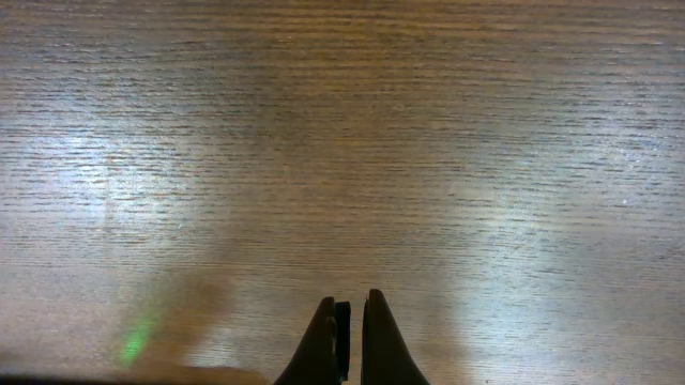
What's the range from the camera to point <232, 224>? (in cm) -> Its depth is about 14.0 centimetres.
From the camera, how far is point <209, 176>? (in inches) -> It's roughly 5.0 inches from the lens.
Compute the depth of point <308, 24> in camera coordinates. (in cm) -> It's roughly 9.7 centimetres from the lens.
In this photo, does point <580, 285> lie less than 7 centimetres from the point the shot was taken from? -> no
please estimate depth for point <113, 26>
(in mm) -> Around 100 millimetres.
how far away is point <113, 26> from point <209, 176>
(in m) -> 0.054 metres
